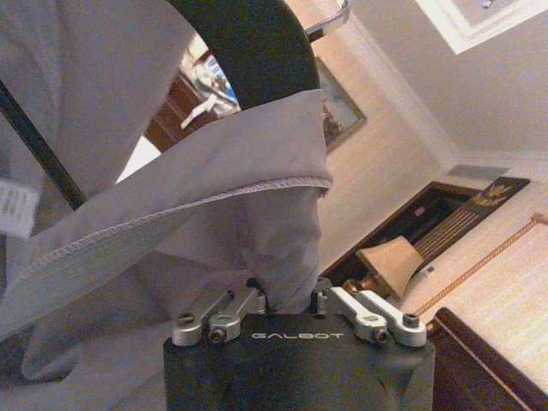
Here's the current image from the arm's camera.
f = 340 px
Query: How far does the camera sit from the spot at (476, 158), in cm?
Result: I'd estimate 316 cm.
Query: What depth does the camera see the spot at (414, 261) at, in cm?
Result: It's 224 cm away.
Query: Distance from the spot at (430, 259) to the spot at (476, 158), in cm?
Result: Straight line: 133 cm.
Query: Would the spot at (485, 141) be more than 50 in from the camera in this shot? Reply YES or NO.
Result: YES.
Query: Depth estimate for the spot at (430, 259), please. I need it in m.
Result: It's roughly 2.48 m from the lens.
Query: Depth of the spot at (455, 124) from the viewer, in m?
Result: 3.16 m, roughly.
